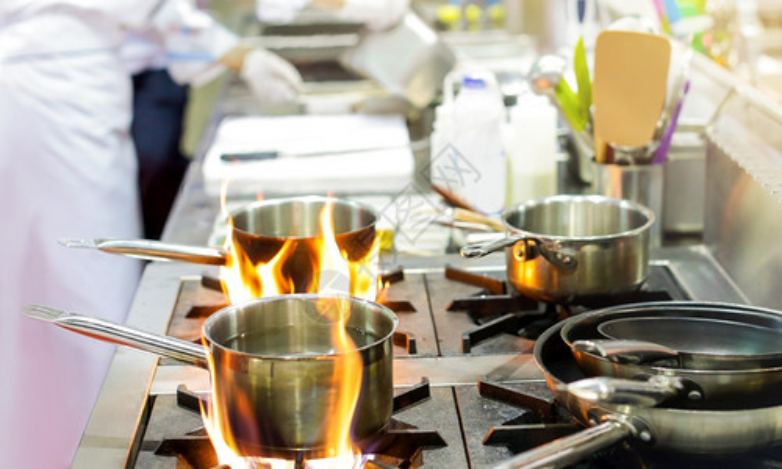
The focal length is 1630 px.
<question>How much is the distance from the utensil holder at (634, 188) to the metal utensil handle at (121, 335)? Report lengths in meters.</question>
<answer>About 0.91 meters, straight-line.</answer>
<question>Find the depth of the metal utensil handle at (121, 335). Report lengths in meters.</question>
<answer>1.82 meters from the camera.</answer>
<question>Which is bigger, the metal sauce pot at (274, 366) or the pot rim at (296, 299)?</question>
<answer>I think the metal sauce pot.</answer>
